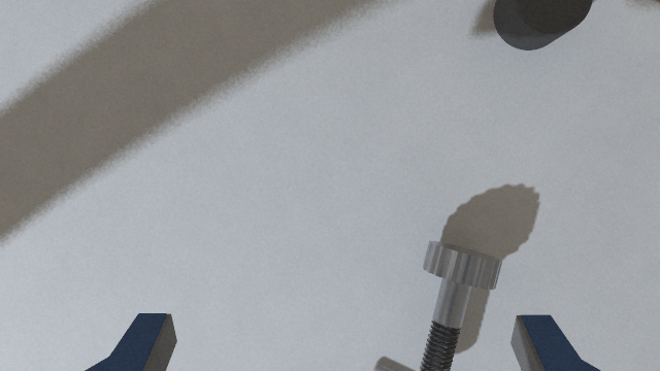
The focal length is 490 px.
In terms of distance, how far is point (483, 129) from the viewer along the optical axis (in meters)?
0.28

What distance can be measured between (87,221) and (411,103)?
19.8 centimetres

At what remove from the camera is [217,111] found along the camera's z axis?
28.1cm

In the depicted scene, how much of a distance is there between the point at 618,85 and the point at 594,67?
17 mm

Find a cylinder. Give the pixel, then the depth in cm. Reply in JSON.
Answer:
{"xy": [537, 21], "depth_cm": 24.3}

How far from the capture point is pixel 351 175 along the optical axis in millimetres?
280

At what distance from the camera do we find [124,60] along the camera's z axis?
28.2cm

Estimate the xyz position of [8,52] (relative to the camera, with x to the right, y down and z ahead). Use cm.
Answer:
(-18.5, -7.7, 28.3)

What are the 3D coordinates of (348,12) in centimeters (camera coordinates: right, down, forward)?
(1.0, -9.8, 27.9)

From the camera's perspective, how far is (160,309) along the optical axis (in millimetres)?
284

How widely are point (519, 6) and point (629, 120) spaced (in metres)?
0.10

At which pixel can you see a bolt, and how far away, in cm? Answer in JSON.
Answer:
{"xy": [454, 296], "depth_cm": 25.3}

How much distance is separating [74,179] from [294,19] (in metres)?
0.16

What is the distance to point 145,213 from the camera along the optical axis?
0.928ft

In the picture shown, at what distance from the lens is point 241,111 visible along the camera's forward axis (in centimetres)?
28.1

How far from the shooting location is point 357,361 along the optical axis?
282mm
